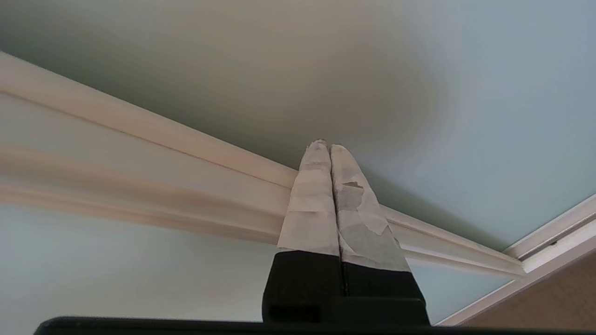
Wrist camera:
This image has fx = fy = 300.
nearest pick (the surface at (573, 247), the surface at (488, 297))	the surface at (573, 247)
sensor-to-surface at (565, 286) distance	521 millimetres
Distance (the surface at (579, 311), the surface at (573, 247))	129 millimetres
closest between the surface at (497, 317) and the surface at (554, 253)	the surface at (554, 253)
